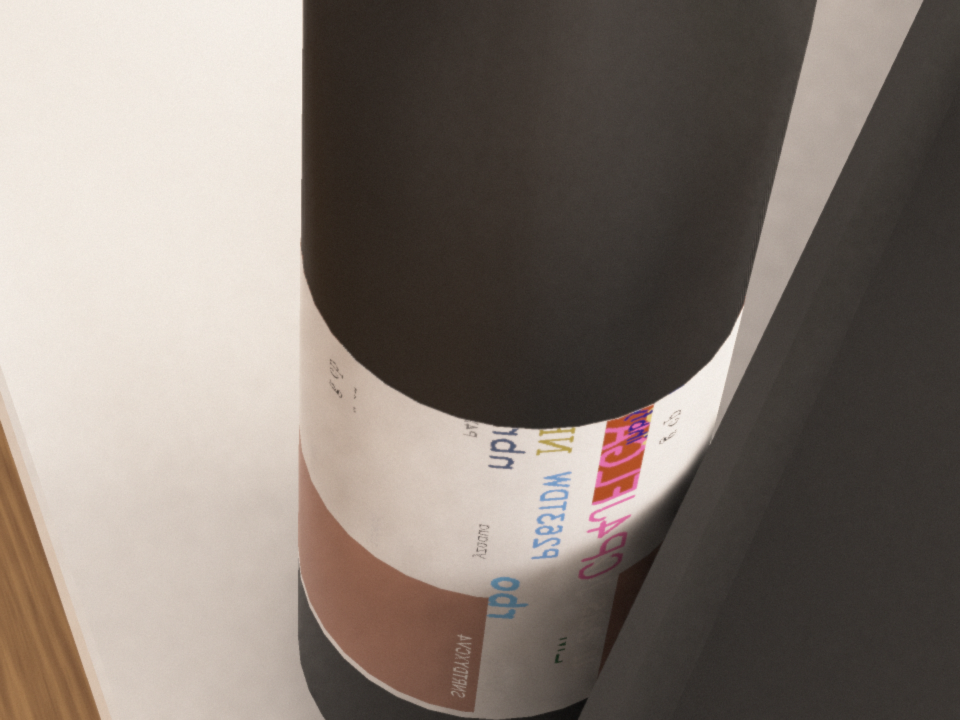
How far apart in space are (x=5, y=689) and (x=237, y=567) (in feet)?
3.400

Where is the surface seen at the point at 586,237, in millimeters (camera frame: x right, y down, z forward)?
(18, -20, 421)

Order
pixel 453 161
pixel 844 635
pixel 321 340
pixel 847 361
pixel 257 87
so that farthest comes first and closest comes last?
pixel 257 87 > pixel 847 361 > pixel 844 635 > pixel 321 340 > pixel 453 161

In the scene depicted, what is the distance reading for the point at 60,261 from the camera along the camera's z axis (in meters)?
0.676

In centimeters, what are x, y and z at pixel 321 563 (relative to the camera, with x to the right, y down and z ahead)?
(-3.5, 4.4, 54.8)

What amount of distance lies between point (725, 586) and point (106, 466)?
0.160m

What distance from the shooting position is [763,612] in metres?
0.623

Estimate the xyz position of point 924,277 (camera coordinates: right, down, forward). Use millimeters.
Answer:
(122, -23, 688)

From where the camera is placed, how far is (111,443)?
2.111ft

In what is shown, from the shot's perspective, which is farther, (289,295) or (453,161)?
(289,295)

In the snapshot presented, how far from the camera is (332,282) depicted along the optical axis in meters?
0.464

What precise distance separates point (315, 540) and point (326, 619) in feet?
0.084

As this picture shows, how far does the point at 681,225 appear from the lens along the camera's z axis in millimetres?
427

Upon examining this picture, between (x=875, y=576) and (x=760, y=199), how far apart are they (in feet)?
0.682

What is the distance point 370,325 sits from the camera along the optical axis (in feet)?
1.510

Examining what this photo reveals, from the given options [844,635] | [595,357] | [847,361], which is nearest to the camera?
[595,357]

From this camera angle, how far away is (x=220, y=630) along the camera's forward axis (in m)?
0.614

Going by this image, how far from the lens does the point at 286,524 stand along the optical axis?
0.633 meters

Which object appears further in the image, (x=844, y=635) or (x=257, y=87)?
(x=257, y=87)

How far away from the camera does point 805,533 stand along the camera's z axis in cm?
63.7

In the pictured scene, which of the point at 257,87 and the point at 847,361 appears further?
the point at 257,87

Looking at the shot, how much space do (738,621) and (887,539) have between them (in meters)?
0.047

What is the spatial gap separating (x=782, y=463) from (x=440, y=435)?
0.181 metres
